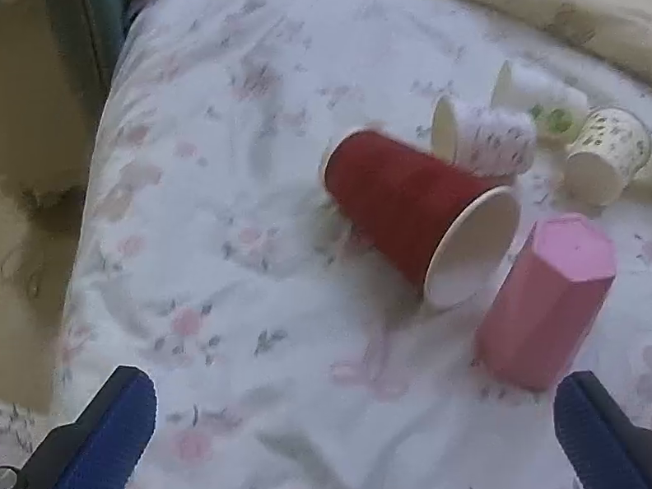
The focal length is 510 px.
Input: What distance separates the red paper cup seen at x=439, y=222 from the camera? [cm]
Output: 27.9
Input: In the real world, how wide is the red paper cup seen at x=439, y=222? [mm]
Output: 71
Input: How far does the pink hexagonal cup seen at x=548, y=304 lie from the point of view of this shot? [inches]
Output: 9.7
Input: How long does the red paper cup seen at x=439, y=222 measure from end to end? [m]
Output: 0.134
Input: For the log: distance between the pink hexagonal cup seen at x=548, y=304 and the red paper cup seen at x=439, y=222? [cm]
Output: 7.5
